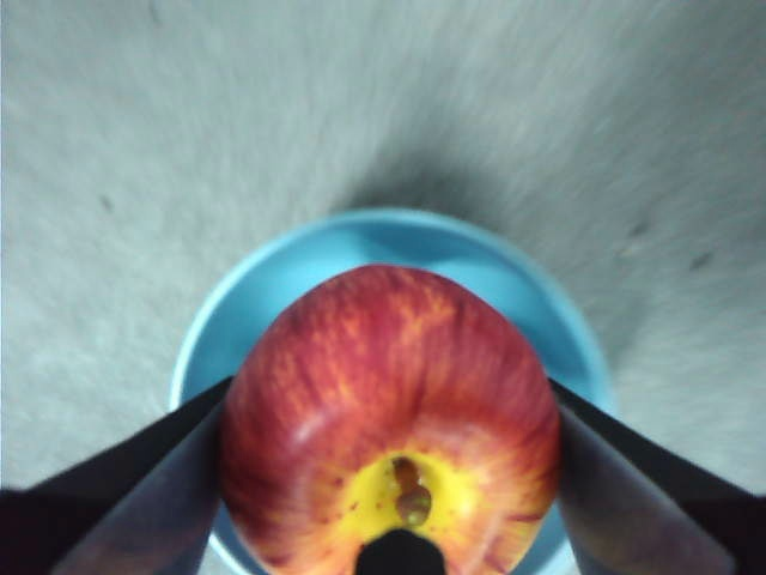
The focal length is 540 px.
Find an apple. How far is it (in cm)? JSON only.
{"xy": [389, 406], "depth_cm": 8.8}
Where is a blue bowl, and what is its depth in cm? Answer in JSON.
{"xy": [439, 244], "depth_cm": 15.6}
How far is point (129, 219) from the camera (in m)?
0.206
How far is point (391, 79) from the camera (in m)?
0.193
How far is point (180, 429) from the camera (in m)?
0.099
